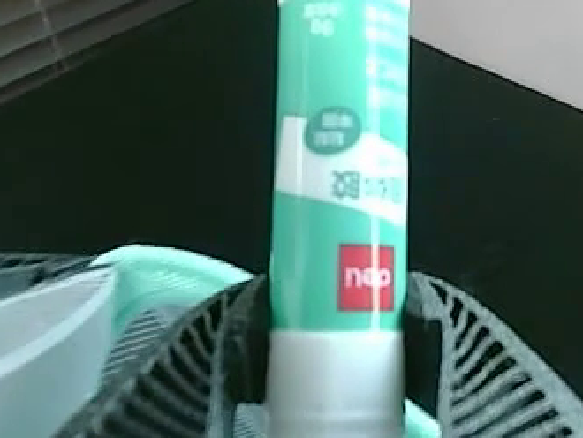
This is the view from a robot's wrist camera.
**Question:** Less than 3in from the camera: is that where the glue stick is?
**Answer:** no

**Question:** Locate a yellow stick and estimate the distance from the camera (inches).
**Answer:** not in view

